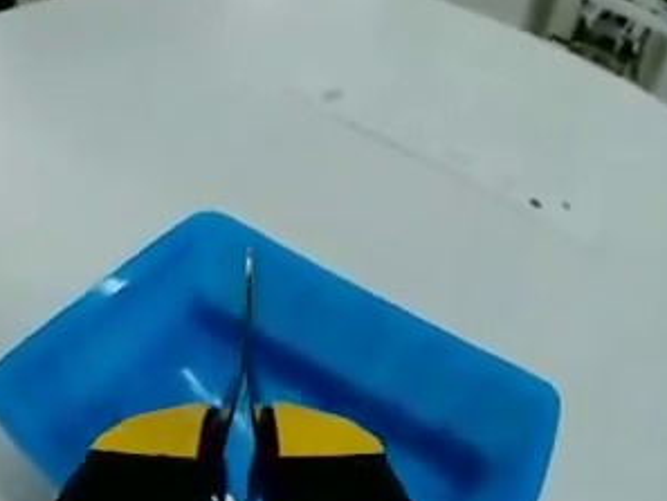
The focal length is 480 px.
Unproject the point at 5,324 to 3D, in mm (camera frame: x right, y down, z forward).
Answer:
(-151, 41, 185)

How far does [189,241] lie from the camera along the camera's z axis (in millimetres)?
188

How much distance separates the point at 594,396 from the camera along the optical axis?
225mm

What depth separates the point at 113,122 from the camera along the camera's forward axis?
1.048 feet

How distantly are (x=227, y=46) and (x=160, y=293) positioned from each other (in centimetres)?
36.3

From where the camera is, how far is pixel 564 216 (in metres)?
0.34

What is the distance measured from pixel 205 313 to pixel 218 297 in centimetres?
1.0

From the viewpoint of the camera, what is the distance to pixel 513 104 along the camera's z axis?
0.48 meters

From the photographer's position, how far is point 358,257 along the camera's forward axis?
0.27 metres

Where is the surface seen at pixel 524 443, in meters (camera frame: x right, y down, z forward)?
(0.074, 0.074, 0.160)

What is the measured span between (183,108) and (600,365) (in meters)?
0.35

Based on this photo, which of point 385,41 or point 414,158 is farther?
point 385,41

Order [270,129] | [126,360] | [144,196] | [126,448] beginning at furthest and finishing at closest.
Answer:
[270,129], [144,196], [126,360], [126,448]

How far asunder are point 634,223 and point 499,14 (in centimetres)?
219.3

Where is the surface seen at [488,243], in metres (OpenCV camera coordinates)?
(0.102, -0.002, 0.301)

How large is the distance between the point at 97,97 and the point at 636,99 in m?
0.76

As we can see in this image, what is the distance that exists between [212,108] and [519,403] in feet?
1.01

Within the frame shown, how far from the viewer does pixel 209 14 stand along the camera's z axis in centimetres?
53.1

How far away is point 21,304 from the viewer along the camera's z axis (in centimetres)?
19.5

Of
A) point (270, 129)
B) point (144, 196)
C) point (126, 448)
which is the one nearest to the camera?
point (126, 448)

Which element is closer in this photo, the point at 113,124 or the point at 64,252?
the point at 64,252

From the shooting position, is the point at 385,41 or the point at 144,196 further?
the point at 385,41

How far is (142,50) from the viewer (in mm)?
424
